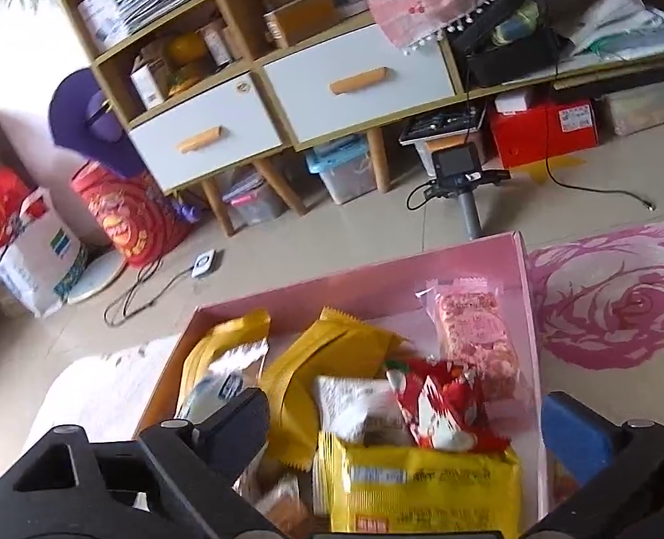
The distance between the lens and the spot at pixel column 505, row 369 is 9.4 in.
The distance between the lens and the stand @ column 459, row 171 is 35.1 in.
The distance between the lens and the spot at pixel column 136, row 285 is 55.6 in.
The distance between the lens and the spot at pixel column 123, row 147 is 49.7 in.
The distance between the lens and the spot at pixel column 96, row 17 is 39.5 in.
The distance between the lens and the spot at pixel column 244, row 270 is 46.9 in.
